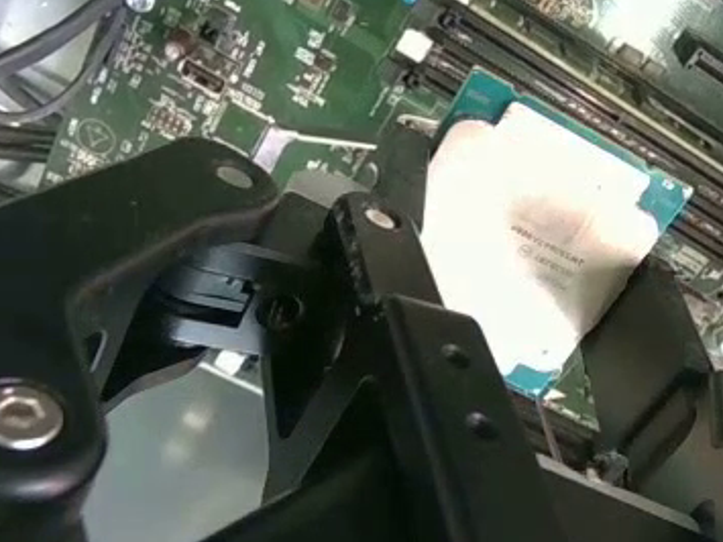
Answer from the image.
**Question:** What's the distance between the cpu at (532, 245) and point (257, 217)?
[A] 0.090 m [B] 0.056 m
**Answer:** B

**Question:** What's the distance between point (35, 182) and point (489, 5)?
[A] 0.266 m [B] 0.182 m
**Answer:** B

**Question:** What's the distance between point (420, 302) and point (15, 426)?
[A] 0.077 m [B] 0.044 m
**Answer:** B

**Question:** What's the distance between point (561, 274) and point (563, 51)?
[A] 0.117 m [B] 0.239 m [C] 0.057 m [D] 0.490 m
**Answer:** A

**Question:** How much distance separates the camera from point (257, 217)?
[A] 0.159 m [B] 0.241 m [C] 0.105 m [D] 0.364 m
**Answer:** C

